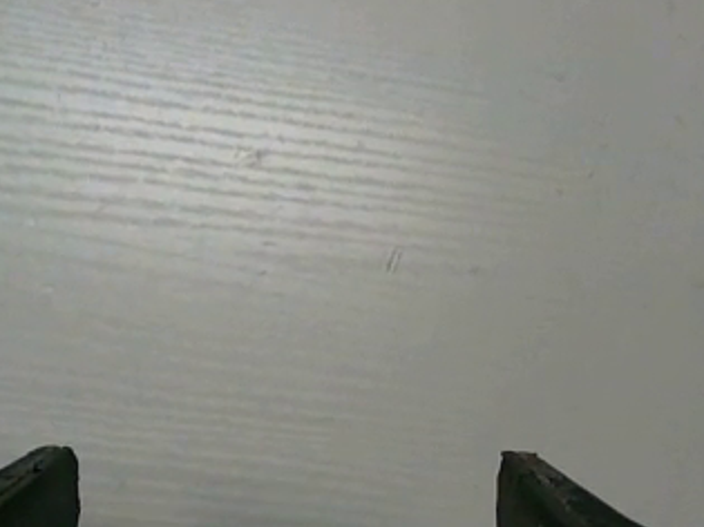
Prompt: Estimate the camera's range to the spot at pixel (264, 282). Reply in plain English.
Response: Close to 25 cm.

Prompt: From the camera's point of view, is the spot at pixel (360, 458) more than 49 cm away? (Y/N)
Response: N

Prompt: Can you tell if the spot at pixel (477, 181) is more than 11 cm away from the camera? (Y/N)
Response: Y

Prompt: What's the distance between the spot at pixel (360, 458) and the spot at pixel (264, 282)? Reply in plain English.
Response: They're about 6 cm apart.

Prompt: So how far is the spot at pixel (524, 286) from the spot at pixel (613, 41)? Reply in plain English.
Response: My estimate is 8 cm.

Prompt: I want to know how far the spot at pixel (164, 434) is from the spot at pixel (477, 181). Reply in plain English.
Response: Just about 12 cm.

